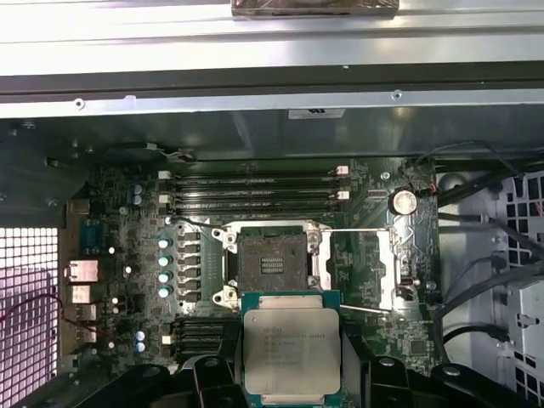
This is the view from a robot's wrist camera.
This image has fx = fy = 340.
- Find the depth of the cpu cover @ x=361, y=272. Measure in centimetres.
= 28.8
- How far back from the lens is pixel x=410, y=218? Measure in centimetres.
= 29.0
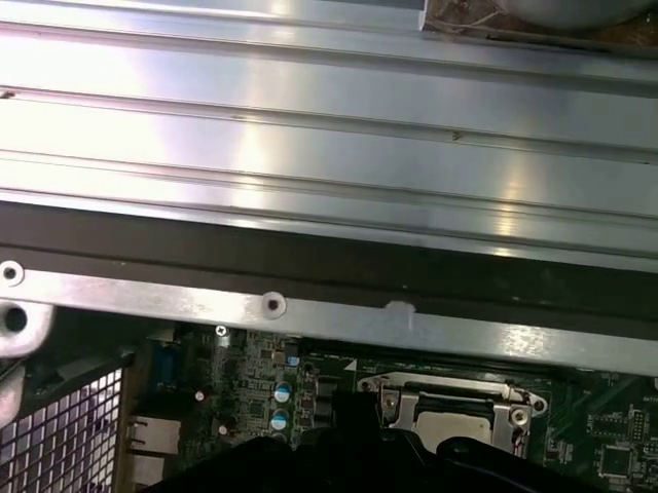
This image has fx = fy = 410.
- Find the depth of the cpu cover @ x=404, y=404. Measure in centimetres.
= 21.6
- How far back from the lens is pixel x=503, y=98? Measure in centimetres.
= 24.7
